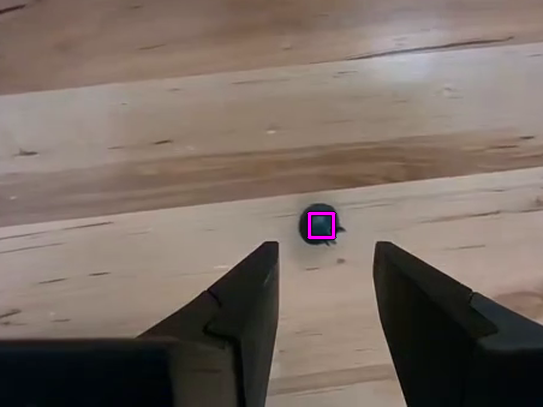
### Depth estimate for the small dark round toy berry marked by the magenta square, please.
5.3 in.

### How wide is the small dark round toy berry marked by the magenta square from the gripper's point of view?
0.6 in.

